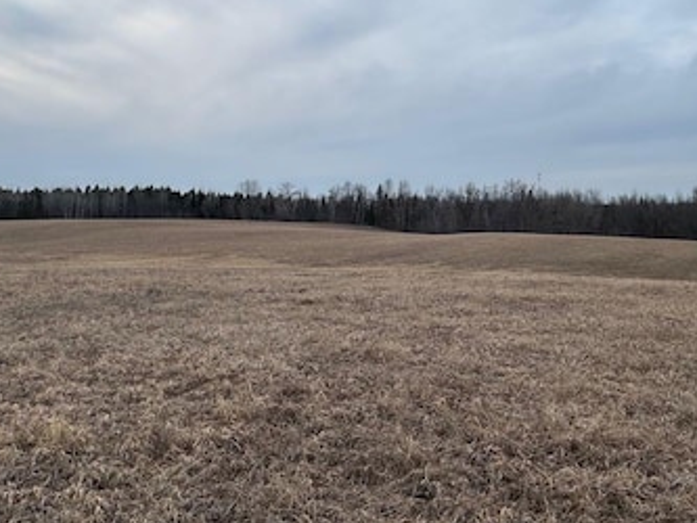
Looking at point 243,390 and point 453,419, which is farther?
point 243,390

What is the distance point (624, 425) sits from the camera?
621 cm

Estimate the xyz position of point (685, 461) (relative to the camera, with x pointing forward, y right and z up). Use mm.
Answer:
(5379, 3028, -1788)

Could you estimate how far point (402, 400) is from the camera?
7345 mm

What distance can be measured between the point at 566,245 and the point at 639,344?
43.7 metres

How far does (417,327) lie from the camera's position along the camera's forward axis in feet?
39.1

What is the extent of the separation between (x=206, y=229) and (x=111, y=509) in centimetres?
6882

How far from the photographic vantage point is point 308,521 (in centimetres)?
485

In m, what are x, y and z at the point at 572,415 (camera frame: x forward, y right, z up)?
(6.62, 2.45, -1.66)

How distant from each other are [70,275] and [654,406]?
69.8 ft

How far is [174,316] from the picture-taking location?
46.1 feet

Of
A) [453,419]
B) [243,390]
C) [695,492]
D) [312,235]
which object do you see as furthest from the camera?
[312,235]

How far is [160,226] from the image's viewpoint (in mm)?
76453

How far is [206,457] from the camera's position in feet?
19.8

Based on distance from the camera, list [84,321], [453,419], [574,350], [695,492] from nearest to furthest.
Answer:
[695,492] < [453,419] < [574,350] < [84,321]

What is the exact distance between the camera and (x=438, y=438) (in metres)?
6.23

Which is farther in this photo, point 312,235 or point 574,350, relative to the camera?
point 312,235

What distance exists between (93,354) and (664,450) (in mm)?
8299

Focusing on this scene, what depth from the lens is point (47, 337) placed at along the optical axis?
11895 mm

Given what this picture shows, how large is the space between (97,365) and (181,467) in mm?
4287

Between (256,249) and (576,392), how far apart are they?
145 feet

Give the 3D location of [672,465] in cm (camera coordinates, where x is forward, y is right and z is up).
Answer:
(531, 287, -180)

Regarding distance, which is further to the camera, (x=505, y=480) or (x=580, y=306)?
(x=580, y=306)
